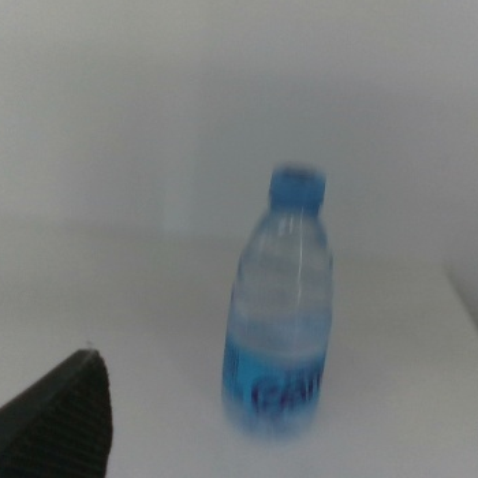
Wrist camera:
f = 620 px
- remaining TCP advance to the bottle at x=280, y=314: 21.9 centimetres
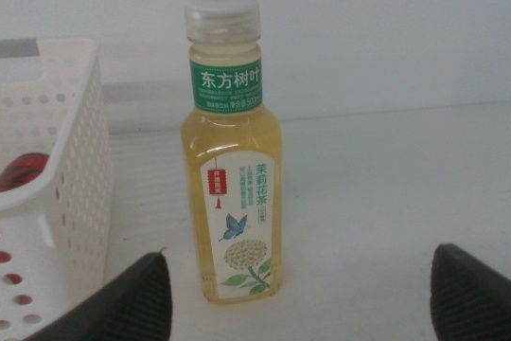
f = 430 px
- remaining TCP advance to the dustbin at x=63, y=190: 10.9 centimetres
